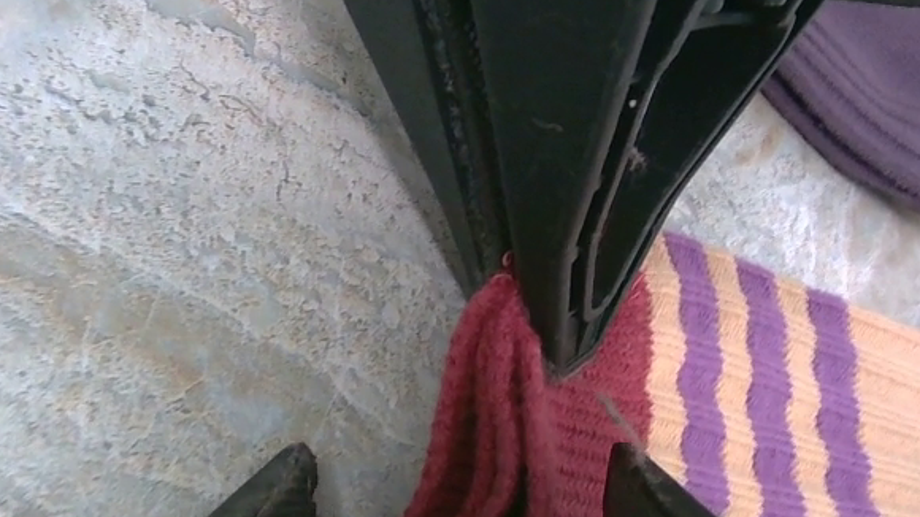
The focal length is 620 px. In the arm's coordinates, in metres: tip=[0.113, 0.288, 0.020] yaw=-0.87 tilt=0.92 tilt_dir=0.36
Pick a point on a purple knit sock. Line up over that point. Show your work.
Purple knit sock: pixel (862, 81)
Going straight down, the gripper lands at: (447, 481)
Gap right in the image ≈ 0.141 m
Gap up in the image ≈ 0.119 m
Image right, in the arm's axes = (cos(yaw), sin(yaw)) = (cos(-0.87), sin(-0.87)) = (0.645, -0.764)
Image up, in the arm's axes = (-sin(yaw), cos(yaw)) = (0.764, 0.645)
Move = gap right · image right + gap up · image up = 0.141 · (0.645, -0.764) + 0.119 · (0.764, 0.645) = (0.182, -0.031) m
Target = tip + move = (0.113, 0.288) + (0.182, -0.031) = (0.295, 0.257) m
Distance to move = √(0.182² + (-0.031)²) = 0.185 m
Already lined up (within 0.02 m)? 0.185 ≥ 0.02, so no
